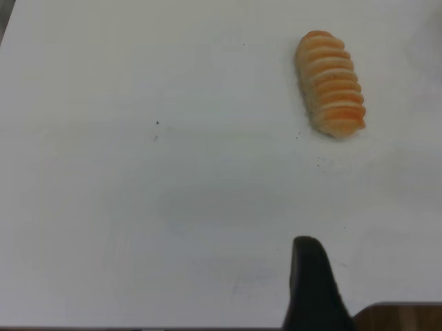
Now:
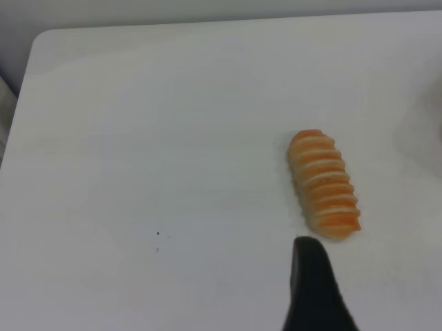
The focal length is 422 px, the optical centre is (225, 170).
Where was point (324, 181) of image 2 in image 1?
[331, 77]
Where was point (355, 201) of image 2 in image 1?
[361, 99]
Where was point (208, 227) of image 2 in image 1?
[210, 121]
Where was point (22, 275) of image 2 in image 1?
[18, 154]
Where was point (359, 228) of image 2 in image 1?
[364, 126]
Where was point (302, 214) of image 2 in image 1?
[306, 114]
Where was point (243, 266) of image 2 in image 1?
[243, 158]
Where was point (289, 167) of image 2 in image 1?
[296, 71]
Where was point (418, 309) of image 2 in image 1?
[418, 205]
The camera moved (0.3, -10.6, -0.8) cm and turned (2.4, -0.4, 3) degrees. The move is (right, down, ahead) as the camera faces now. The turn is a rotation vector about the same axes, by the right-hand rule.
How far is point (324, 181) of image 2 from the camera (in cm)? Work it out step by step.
In image 1: (331, 77)
Lens distortion: small
With the camera's turn undone = (331, 77) rotated by (-2.4, 0.4, -3) degrees = (329, 90)
Disparity in y = 90 − 181 = -91 px
Pixels from centre = 90 − 170 = -80 px
Depth = (focal length × move down − pixels from centre × move ahead) ÷ disparity = (422 × (-10.6) − (-80) × (-0.8)) ÷ (-91) = (-4473.2 − 64) ÷ (-91) = -4537.2 ÷ (-91) = 49.9 cm
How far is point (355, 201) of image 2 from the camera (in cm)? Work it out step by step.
In image 1: (361, 99)
Lens distortion: small
With the camera's turn undone = (361, 99) rotated by (-2.4, 0.4, -3) degrees = (360, 110)
Disparity in y = 110 − 201 = -91 px
Pixels from centre = 110 − 170 = -60 px
Depth = (focal length × move down − pixels from centre × move ahead) ÷ disparity = (422 × (-10.6) − (-60) × (-0.8)) ÷ (-91) = (-4473.2 − 48) ÷ (-91) = -4521.2 ÷ (-91) = 49.7 cm
